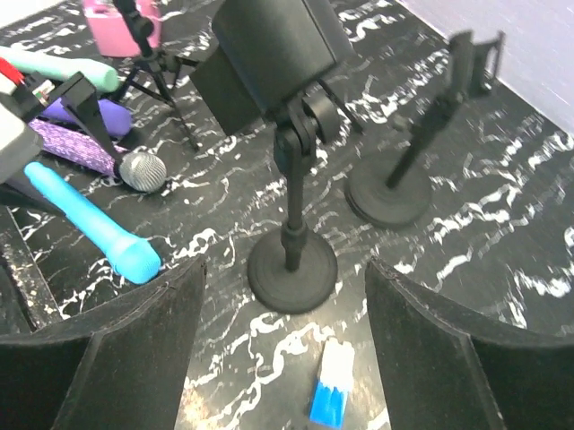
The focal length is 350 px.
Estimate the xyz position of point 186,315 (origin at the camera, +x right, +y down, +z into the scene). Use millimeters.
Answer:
(-35, 34, 122)

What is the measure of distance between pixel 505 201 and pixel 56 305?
0.592m

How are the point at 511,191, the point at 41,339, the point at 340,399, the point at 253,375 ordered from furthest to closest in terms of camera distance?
the point at 511,191
the point at 253,375
the point at 340,399
the point at 41,339

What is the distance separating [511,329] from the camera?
0.077m

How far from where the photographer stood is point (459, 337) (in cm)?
6.9

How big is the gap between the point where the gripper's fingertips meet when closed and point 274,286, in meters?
0.271

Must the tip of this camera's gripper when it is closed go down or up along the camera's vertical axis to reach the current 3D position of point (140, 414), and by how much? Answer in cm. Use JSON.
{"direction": "down", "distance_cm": 2.8}

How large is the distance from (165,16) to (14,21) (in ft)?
0.846

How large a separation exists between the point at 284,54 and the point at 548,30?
1.745 ft

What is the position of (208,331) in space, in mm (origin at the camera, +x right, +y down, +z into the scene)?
(-92, 131, 407)

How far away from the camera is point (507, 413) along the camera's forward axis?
58 millimetres

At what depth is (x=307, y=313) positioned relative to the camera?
16.36 inches

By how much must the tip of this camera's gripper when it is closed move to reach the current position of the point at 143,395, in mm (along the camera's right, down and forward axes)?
(-34, 24, -62)

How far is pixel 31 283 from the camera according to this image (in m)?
0.432

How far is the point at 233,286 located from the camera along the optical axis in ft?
1.403

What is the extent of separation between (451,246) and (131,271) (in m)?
0.390

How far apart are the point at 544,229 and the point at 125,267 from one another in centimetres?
52.7

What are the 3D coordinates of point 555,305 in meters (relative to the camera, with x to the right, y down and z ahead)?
(0.324, 0.106, 0.420)

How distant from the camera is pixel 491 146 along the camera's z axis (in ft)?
1.668

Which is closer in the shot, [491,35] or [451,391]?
[451,391]

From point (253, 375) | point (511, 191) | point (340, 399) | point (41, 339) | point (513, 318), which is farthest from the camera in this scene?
point (511, 191)

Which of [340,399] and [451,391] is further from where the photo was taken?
[340,399]

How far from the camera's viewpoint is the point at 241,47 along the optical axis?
130mm

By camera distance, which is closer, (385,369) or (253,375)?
(385,369)

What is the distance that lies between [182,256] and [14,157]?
0.249 metres

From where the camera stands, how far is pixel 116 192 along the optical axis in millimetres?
476

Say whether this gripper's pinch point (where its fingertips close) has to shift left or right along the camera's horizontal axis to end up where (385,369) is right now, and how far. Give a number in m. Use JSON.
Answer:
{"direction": "right", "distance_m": 0.035}
